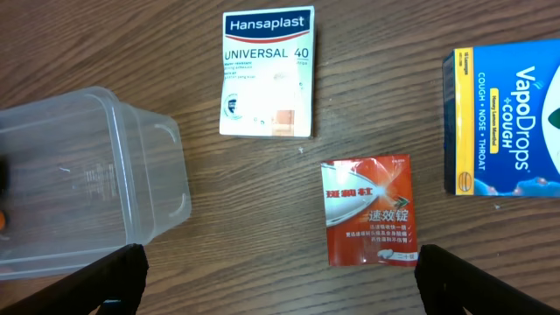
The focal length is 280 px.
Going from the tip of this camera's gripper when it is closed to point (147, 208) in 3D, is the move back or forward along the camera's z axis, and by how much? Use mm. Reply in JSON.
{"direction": "forward", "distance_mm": 117}

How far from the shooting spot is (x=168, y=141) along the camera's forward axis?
10.55 inches

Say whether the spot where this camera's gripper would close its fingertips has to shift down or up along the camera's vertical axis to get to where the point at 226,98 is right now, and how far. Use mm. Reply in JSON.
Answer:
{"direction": "up", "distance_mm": 84}

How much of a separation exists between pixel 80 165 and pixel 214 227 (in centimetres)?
18.1

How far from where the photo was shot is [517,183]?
0.671 feet

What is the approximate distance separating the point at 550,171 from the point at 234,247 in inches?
10.48

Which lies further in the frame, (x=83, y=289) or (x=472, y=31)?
(x=472, y=31)

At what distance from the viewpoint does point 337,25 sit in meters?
0.26

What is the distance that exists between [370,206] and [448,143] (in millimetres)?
82

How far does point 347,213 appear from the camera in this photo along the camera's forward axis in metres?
0.23

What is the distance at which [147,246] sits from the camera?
31.2 centimetres

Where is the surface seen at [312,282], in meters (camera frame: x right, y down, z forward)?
(0.034, 0.120, 0.270)

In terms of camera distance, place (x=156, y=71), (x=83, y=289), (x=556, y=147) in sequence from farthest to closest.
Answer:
(x=156, y=71) → (x=556, y=147) → (x=83, y=289)

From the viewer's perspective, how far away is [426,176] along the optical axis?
9.60 inches

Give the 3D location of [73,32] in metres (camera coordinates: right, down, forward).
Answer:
(-0.240, -0.145, 0.330)

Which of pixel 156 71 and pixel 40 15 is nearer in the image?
pixel 156 71

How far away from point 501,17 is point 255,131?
221 mm

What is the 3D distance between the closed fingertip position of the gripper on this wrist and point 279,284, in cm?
20.4

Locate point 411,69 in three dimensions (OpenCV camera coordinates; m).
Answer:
(0.116, -0.075, 0.245)

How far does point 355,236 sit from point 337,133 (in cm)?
9.2

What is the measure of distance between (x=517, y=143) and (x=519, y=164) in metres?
0.01

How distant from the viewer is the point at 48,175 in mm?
342

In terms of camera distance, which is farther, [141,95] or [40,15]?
[40,15]

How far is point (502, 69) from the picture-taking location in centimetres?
20.5

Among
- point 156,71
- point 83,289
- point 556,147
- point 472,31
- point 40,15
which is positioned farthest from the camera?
point 40,15

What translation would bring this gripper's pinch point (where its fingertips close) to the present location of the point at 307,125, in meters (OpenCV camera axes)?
(0.025, -0.060, 0.138)

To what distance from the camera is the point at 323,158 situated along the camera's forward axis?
0.868 ft
